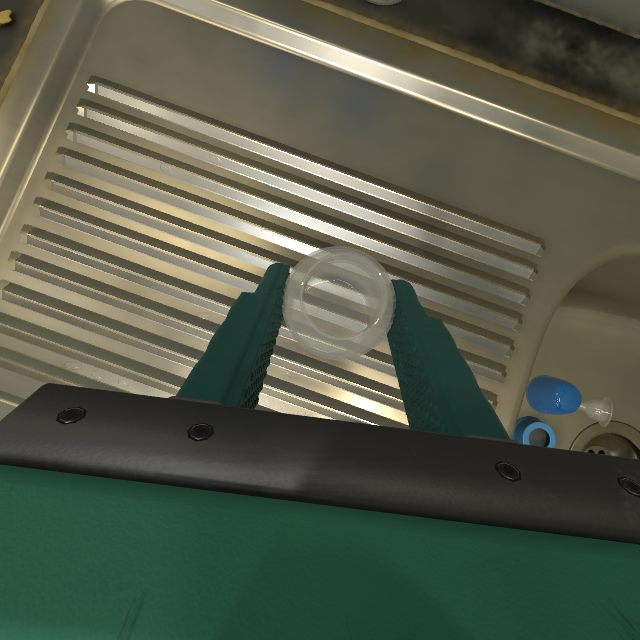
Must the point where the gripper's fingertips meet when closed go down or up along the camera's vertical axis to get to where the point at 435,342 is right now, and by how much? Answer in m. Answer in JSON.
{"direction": "down", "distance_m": 0.023}

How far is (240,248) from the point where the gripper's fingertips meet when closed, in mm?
138

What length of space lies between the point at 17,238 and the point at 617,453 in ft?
2.282

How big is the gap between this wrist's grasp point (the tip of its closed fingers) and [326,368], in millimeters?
117

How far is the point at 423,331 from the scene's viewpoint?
0.482ft

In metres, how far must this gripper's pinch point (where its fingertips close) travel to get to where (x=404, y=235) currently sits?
0.145

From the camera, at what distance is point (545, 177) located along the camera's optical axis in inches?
13.20

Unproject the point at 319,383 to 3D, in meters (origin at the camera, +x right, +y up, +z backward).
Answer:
(0.000, -0.052, -0.312)

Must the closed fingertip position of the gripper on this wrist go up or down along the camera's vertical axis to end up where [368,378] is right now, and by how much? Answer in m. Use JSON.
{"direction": "down", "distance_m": 0.063}

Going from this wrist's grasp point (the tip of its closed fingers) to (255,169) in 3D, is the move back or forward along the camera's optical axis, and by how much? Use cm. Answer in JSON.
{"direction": "forward", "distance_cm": 11.3}

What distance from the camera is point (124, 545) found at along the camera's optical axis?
50 millimetres

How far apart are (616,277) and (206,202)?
41.5 centimetres

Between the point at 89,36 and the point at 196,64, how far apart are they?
0.094 m

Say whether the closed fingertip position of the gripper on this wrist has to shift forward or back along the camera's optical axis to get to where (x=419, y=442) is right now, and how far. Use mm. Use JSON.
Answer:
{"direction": "back", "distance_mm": 131}

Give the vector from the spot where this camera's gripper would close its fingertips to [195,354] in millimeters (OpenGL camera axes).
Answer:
(-110, -43, -100)

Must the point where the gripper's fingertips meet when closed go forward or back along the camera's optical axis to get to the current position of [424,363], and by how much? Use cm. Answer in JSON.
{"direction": "back", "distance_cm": 8.0}

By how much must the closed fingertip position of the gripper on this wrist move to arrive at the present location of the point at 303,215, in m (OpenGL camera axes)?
(-0.023, 0.072, -0.112)

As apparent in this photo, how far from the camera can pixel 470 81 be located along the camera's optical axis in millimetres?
328

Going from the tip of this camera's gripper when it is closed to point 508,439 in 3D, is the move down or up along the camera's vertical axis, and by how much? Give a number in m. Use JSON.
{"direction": "down", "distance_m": 0.045}

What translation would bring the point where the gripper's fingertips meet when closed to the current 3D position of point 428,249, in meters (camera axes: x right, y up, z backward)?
(0.083, 0.045, -0.118)
